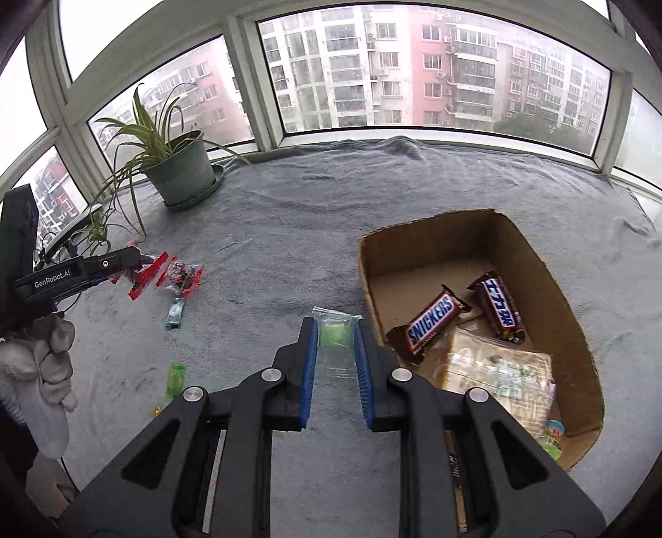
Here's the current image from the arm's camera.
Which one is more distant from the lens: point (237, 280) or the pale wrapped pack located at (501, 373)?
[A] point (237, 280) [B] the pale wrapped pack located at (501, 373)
A

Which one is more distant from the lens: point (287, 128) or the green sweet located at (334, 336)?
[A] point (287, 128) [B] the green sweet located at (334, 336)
A

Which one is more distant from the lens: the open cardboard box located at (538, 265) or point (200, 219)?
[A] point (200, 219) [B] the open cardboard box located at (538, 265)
A

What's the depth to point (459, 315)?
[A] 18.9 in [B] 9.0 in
B

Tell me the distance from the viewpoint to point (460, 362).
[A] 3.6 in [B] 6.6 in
B

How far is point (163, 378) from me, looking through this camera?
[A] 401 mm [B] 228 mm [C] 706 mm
B

